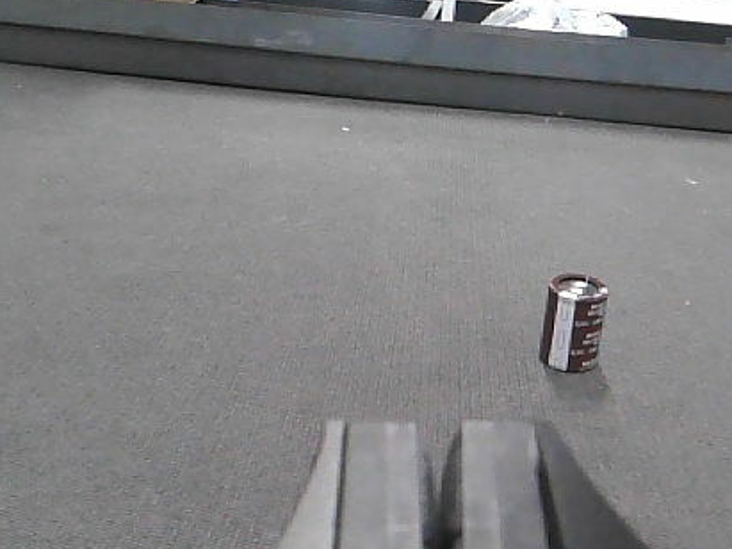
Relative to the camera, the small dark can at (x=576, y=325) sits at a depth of 42.6 centimeters.
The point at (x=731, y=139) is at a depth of 85.1 centimeters.
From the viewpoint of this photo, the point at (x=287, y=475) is 36.4 centimeters away.
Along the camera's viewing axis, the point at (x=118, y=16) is 88.2 centimeters out.
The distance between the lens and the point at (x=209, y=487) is 35.6 centimeters.
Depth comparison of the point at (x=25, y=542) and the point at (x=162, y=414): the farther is the point at (x=162, y=414).
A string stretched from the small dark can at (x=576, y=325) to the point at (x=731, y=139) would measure 52.4 centimeters.
